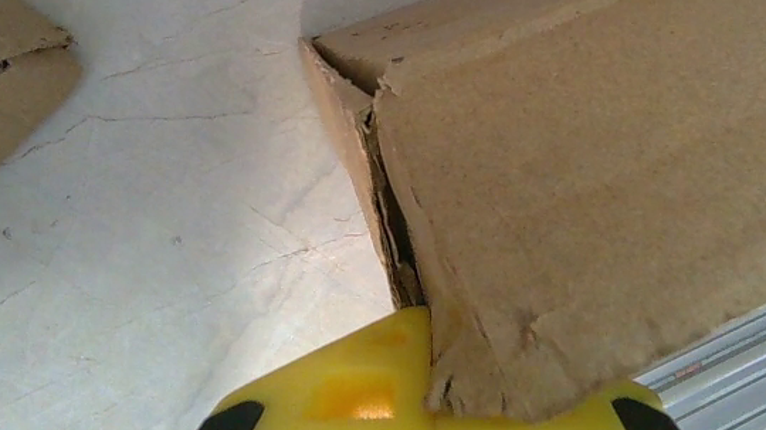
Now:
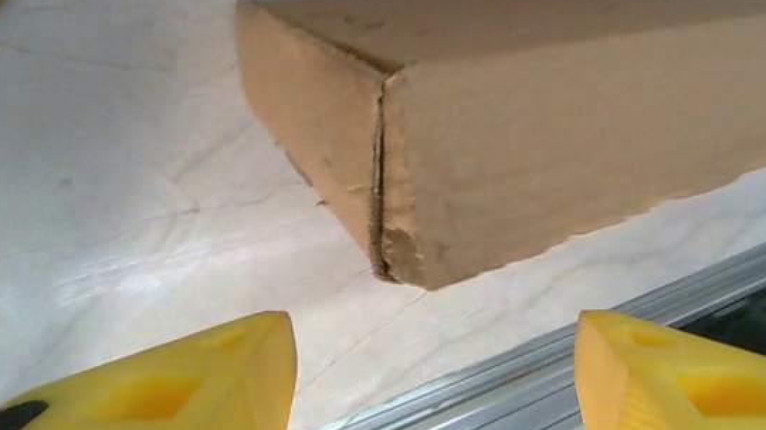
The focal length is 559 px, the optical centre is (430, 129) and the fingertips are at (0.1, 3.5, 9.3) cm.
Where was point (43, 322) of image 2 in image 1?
[184, 372]
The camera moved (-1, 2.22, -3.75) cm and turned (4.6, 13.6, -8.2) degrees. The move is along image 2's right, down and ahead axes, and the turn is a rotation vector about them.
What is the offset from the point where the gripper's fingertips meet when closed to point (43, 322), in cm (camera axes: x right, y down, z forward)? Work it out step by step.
Match in image 1: (184, 372)
Lens distortion: small
Without the rotation = (184, 372) rotated by (-4.6, -13.6, 8.2) degrees = (-57, 416)
Disparity in x = -57 − 43 = -100 px
Pixels from centre = -57 − 430 = -487 px
Depth = (focal length × move right − pixels from centre × move ahead) / disparity = (559 × (-1) − (-487) × (-3.75)) / (-100) = (-559 − 1826.25) / (-100) = -2385.25 / (-100) = 23.9 cm
Right of the camera ≈ -16.8 cm
Down from the camera ≈ 8.4 cm
Offset = (right, down, depth) − fingertips = (-16.8, 8.4, 23.9) − (0.1, 3.5, 9.3) = (-16.9, 4.9, 14.6) cm
Between the fingers? no
